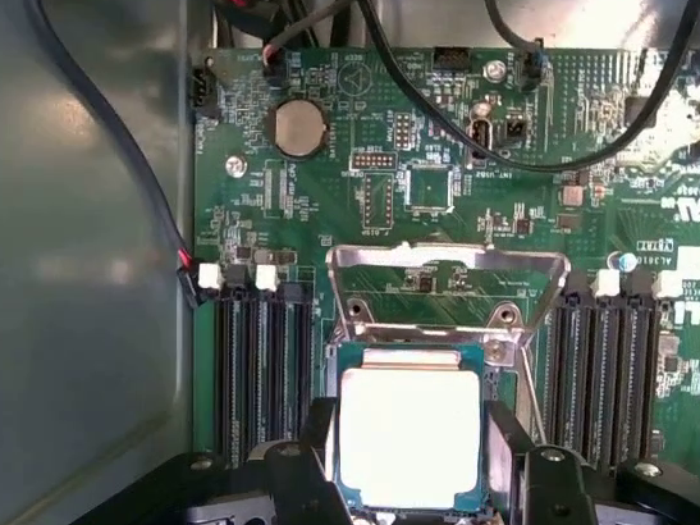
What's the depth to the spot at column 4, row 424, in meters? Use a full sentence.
From the viewpoint of this photo, the spot at column 4, row 424 is 0.110 m away.
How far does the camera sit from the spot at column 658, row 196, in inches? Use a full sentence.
The spot at column 658, row 196 sits 6.9 in from the camera.
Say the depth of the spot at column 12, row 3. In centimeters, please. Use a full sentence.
From the lens, the spot at column 12, row 3 is about 10.9 cm away.
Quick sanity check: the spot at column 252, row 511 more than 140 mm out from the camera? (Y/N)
N
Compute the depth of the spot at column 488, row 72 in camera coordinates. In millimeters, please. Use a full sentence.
The spot at column 488, row 72 appears at a camera distance of 180 mm.
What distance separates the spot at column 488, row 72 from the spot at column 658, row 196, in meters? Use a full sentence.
The estimated distance from the spot at column 658, row 196 to the spot at column 488, row 72 is 0.076 m.
